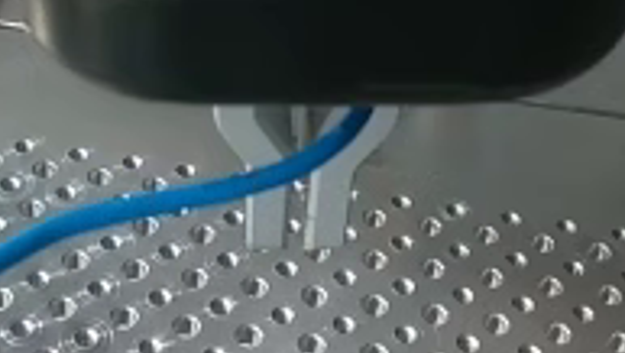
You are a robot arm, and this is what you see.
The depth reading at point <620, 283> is 352 millimeters.
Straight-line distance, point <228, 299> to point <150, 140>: 79 millimeters.
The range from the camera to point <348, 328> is 321 millimeters.
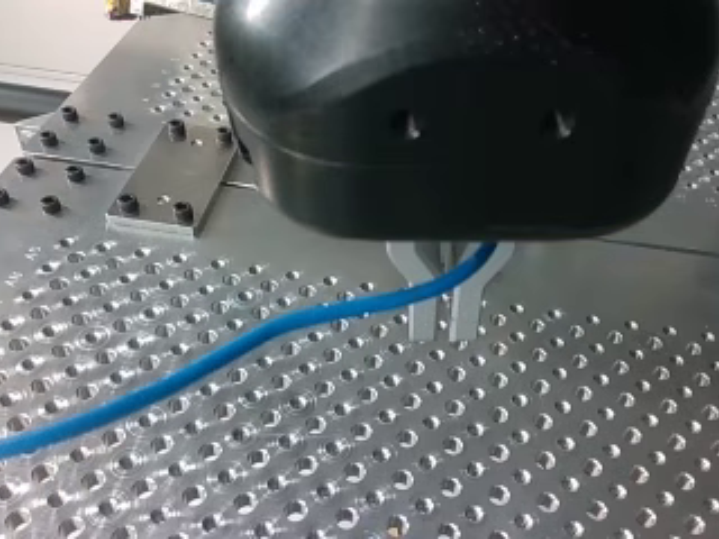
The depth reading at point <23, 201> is 393 millimeters.
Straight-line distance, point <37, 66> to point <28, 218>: 1589 millimeters.
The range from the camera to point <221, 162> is 426 millimeters.
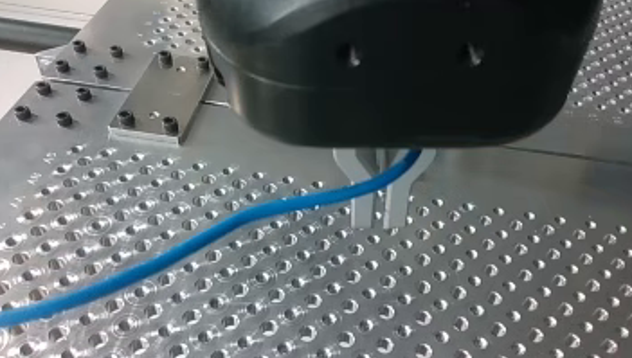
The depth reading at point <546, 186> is 374 millimeters.
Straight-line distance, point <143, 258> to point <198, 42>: 232 millimeters.
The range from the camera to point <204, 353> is 270 millimeters.
